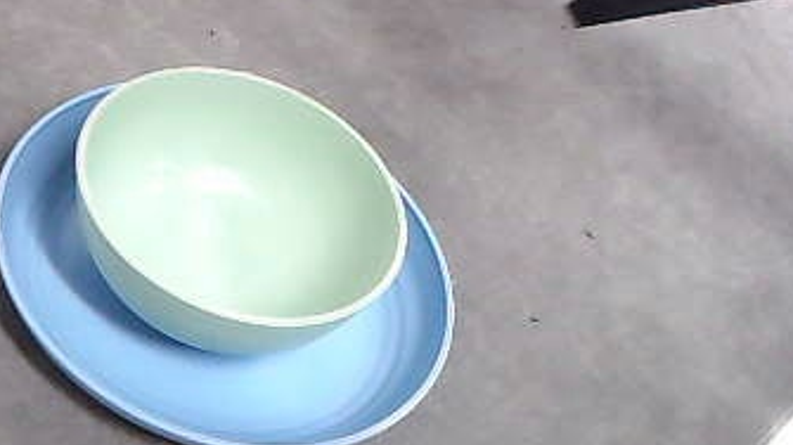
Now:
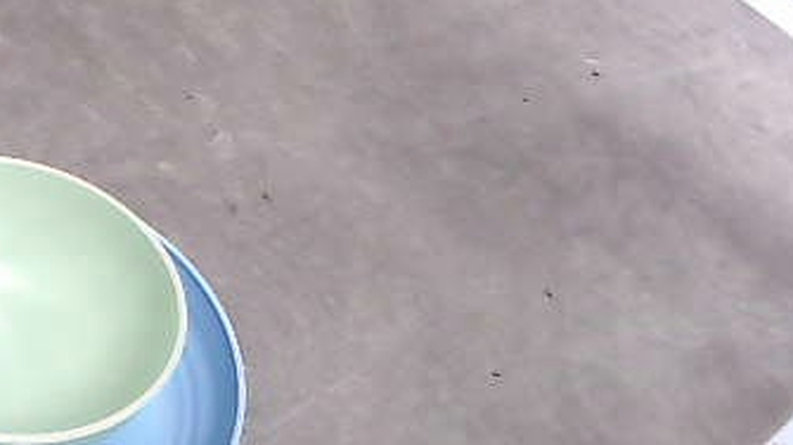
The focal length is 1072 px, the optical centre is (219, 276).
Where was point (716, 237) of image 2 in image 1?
[762, 170]
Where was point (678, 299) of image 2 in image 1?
[723, 236]
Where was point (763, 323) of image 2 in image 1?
out of view
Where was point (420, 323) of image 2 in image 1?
[454, 267]
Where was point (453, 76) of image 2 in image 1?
[486, 4]
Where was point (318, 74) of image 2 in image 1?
[345, 5]
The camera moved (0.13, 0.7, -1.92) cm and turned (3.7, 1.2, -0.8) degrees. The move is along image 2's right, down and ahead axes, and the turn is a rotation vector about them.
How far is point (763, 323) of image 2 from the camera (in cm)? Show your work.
Same point in image 1: out of view, so can't triangulate
Estimated depth ≈ 63.8 cm
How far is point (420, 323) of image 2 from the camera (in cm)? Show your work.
Same point in image 1: (454, 267)
Lens distortion: small
Without the rotation = (454, 267) rotated by (-3.7, -1.2, 0.8) degrees = (431, 339)
Parallax in y = 339 - 323 = 16 px
Pixels from centre = 339 - 276 = 63 px
Depth = (focal length * move down - pixels from centre * move ahead) / parallax = (1072 * 0.7 - 63 * (-1.92)) / 16 = (750.4 - (-120.96)) / 16 = 871.36 / 16 = 54.5 cm
